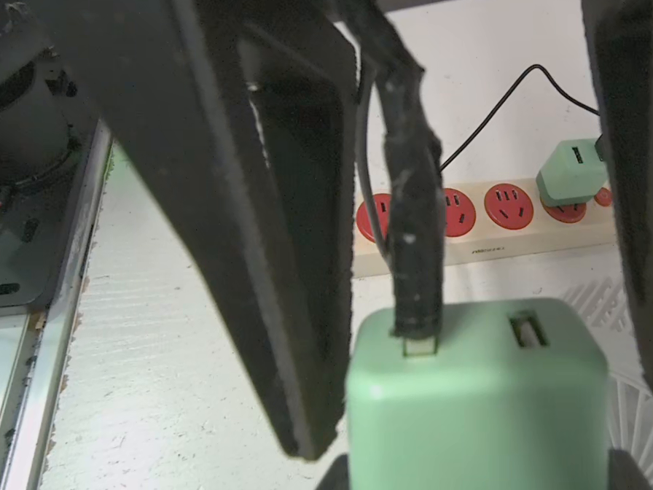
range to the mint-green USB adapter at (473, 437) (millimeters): 68
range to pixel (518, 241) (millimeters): 327
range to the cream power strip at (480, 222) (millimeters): 321
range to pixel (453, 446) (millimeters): 68
